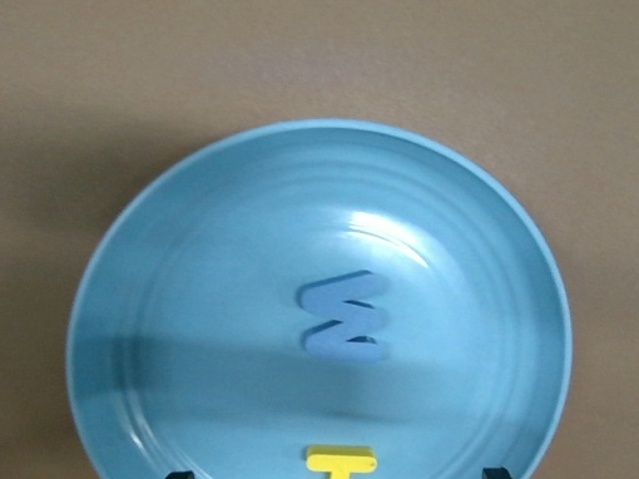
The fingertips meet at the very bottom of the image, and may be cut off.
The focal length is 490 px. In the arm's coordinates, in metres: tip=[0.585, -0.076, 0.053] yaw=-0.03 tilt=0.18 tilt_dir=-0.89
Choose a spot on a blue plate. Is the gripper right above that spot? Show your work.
Blue plate: at (196, 371)
Going straight down, the gripper lands at: (332, 403)
Gap right in the picture ~ -0.056 m
Gap up in the picture ~ 0.019 m
Picture right, in the arm's axes = (cos(yaw), sin(yaw)) = (cos(-0.03), sin(-0.03)) = (1.000, -0.030)
Picture up, in the arm's axes = (-sin(yaw), cos(yaw)) = (0.030, 1.000)
Move = gap right * picture right + gap up * picture up = -0.056 * (1.000, -0.030) + 0.019 * (0.030, 1.000) = (-0.055, 0.021) m
Goal = tip + move = (0.585, -0.076) + (-0.055, 0.021) = (0.530, -0.055) m
Distance to move = sqrt((-0.055)**2 + 0.021**2) = 0.059 m
Lined up (within 0.02 m)? 0.059 >= 0.02, so no
